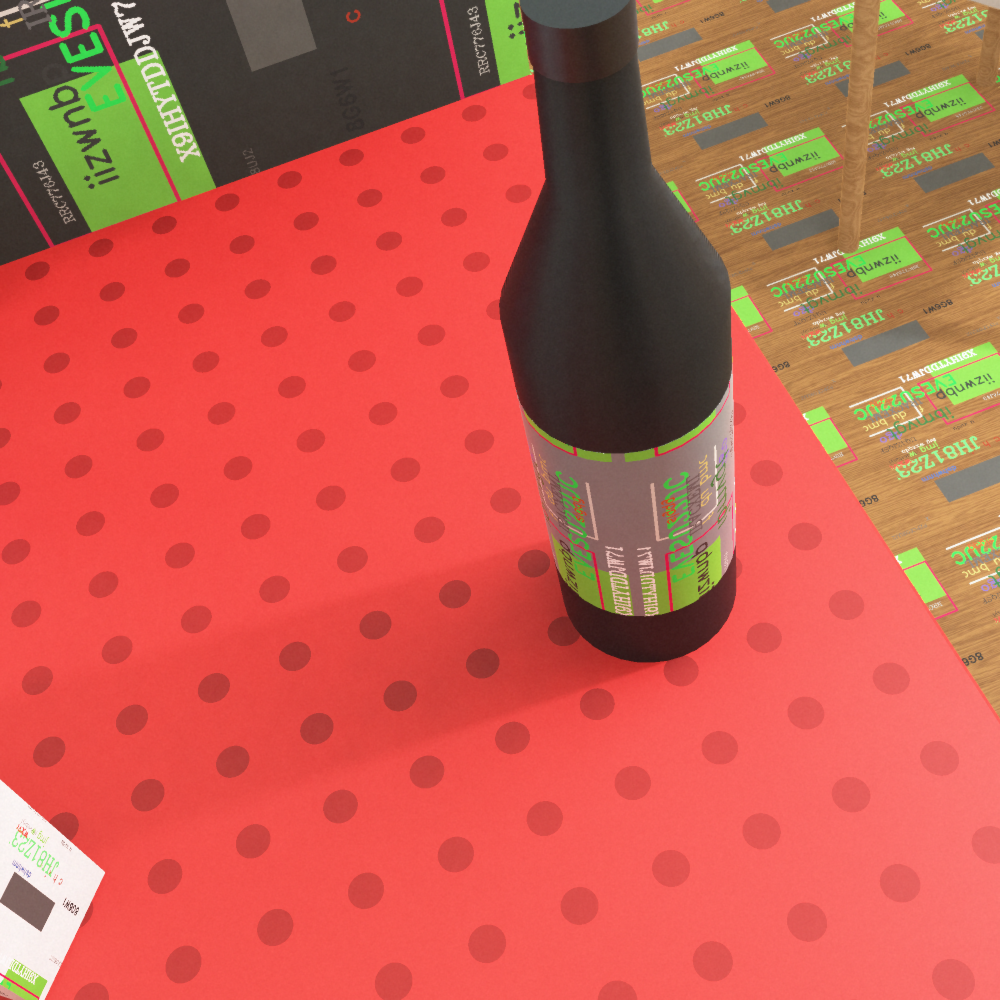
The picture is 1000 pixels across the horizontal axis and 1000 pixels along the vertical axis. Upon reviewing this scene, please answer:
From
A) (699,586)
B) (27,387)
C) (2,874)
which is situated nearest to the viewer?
(2,874)

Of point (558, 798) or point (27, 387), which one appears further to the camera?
point (27, 387)

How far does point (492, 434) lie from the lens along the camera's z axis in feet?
2.163

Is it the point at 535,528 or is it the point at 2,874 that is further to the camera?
the point at 535,528

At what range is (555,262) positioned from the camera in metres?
0.411

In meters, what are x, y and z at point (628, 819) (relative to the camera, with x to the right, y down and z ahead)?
(0.051, 0.126, 0.540)

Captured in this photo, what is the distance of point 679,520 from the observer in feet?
1.621

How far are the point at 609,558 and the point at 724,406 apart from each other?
0.079 m

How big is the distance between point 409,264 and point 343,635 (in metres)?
0.226

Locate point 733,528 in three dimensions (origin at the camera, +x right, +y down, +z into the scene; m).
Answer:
(0.093, 0.011, 0.542)

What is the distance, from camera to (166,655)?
61.6cm

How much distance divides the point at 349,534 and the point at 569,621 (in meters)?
0.116

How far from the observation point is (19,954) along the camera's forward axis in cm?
51.2

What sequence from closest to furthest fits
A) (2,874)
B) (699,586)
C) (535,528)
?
(2,874) < (699,586) < (535,528)

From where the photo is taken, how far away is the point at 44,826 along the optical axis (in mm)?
513

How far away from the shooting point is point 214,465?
67.5 centimetres

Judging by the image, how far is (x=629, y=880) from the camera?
1.725 ft

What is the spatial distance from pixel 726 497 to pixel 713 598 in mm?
59

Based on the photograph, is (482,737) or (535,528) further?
(535,528)

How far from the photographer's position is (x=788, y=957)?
0.501 metres

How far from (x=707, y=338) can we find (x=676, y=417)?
0.030m

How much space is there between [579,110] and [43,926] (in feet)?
1.207

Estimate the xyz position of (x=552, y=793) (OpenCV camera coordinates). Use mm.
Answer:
(21, 119, 551)
